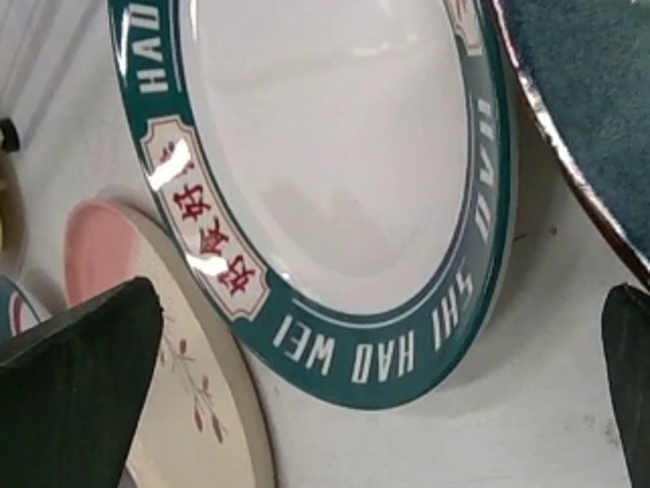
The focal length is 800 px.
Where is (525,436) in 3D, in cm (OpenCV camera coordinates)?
(5.8, 5.6, 22.8)

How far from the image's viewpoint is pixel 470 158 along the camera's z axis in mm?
195

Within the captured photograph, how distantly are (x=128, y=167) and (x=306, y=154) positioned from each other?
6.38 inches

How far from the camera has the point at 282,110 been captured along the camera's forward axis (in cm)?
27.7

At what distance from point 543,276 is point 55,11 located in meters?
0.32

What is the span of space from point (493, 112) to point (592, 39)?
0.03 meters

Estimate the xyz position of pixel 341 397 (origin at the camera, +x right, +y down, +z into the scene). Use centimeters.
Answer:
(0.6, 4.9, 25.8)

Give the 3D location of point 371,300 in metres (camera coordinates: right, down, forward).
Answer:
(0.016, 0.018, 0.259)

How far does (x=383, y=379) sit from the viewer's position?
0.788ft

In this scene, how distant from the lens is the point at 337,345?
0.27 m

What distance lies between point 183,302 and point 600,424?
0.22 meters

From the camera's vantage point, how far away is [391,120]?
23.2 centimetres

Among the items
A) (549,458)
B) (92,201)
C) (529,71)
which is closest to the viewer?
(529,71)

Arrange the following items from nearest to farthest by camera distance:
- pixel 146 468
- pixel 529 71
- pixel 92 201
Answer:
pixel 529 71
pixel 92 201
pixel 146 468

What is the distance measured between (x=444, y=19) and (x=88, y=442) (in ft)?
0.44

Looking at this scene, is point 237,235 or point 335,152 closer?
point 335,152

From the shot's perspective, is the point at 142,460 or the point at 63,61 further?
the point at 142,460

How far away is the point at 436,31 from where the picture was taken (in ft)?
0.67

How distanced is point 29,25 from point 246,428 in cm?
26.1

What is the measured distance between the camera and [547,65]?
0.15 metres

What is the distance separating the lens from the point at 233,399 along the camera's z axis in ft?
1.17

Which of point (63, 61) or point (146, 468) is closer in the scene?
point (63, 61)

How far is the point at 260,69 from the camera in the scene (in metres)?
0.28
